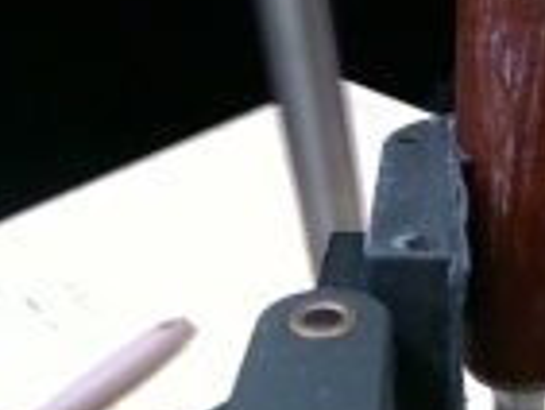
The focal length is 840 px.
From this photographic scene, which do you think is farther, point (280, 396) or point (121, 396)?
point (121, 396)

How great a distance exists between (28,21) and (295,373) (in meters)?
1.23

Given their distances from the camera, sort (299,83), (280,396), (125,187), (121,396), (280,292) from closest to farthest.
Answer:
(280,396), (299,83), (121,396), (280,292), (125,187)

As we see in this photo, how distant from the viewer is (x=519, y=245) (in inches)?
3.47

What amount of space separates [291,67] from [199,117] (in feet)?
4.02

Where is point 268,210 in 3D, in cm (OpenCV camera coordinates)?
(0.0, 0.3, 61.3)

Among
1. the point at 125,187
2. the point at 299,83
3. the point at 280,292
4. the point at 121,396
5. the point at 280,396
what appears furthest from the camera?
the point at 125,187

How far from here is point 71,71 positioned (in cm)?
128.1

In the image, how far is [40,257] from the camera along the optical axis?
0.62 metres

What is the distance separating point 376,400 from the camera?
61 millimetres

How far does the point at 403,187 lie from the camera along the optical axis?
0.09m

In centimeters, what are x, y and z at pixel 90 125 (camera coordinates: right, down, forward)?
(-26.2, -12.1, 132.5)

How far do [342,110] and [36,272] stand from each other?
423 mm

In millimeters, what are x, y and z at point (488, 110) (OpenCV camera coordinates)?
(23, -10, 86)

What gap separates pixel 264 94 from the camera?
4.844 ft

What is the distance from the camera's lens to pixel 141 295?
556 mm

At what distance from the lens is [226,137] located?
2.371ft

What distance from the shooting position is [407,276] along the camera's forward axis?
0.240ft

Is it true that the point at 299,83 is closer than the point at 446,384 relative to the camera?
No

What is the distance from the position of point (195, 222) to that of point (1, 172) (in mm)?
741

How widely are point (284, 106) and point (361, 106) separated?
0.52m

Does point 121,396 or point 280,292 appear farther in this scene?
point 280,292
